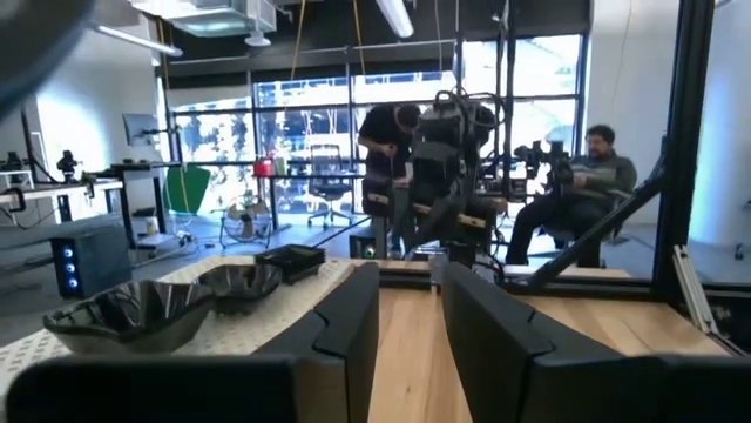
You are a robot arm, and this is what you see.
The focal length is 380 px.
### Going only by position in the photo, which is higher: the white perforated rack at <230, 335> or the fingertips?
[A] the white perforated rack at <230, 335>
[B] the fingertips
[B]

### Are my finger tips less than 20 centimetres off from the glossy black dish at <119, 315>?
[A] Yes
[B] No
[B]

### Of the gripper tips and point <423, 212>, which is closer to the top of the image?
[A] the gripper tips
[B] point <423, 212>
[B]

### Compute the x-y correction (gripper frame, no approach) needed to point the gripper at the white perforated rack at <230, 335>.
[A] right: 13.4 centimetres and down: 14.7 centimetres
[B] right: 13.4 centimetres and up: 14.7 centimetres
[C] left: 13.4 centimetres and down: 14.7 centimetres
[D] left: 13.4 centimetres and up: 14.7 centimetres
[C]

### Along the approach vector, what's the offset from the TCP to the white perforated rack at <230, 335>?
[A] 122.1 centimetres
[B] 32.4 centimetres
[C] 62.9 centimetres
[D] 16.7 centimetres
[D]

